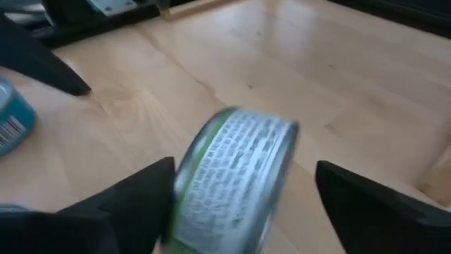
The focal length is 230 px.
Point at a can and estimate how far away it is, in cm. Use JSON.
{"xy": [232, 171], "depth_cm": 7.7}
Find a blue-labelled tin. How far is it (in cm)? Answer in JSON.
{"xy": [17, 116], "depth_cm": 18.9}
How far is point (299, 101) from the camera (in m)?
0.22
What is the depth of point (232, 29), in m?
0.33
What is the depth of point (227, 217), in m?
0.07
